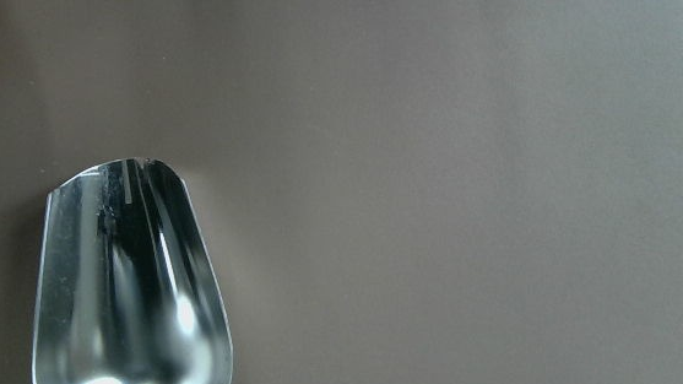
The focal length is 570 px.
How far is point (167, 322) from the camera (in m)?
0.287
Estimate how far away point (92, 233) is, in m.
0.288
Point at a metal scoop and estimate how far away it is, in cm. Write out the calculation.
Location: (134, 352)
Edges: (37, 304), (222, 304)
Span in pixels = 222 - 37 = 185 px
Physical span ≈ 9.1 cm
Depth = focal length · physical span / span in pixels = 570 · 9.1 / 185 = 28.0 cm
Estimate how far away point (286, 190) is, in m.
0.304
